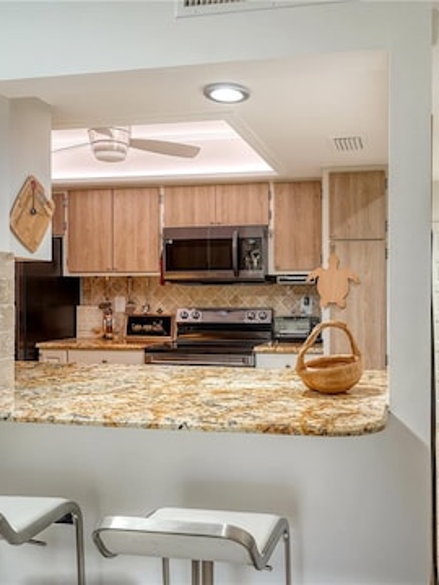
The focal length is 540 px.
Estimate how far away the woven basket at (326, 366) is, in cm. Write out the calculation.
Edge pixels: (328, 320), (328, 394)
Physical size ≈ 24.6 cm
Apparent size = 394 − 320 = 74 px
Depth = focal length × physical size ÷ apparent size = 540 × 24.6 ÷ 74 = 179.5 cm
